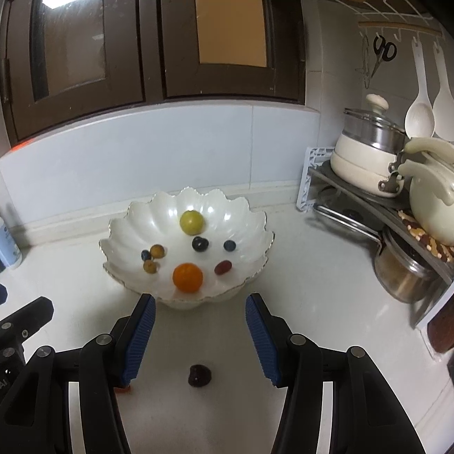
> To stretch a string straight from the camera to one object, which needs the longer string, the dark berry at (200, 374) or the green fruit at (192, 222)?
the green fruit
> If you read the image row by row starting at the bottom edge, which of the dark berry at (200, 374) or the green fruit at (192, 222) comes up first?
the dark berry
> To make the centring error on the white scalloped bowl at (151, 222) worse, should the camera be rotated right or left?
right
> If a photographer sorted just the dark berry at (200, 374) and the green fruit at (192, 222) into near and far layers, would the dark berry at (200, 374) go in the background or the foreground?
the foreground
